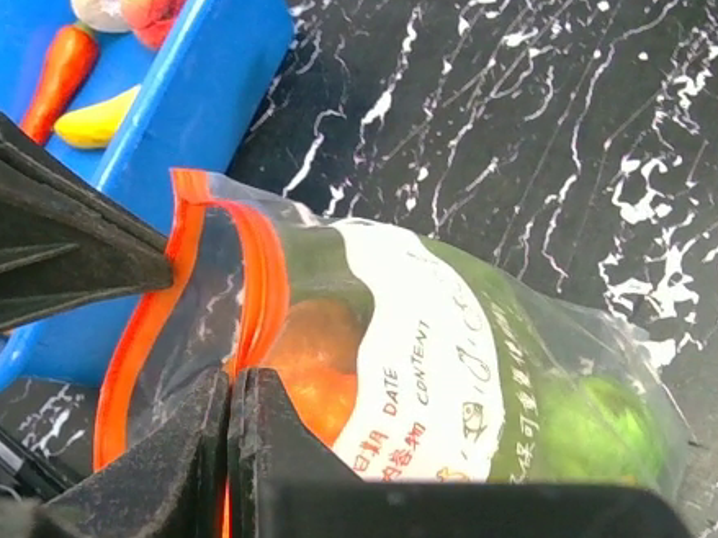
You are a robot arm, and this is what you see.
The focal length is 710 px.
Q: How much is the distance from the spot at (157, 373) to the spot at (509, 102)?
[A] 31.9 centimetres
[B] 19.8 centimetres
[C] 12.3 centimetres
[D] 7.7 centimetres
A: A
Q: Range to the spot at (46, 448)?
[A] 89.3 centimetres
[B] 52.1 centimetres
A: B
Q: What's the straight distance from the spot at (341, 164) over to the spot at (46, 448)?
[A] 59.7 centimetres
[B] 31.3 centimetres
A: B
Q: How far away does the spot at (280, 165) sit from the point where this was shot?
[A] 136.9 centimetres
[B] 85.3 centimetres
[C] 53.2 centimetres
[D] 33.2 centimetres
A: C
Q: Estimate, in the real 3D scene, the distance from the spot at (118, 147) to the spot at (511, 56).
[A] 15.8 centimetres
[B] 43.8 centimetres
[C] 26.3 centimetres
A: C
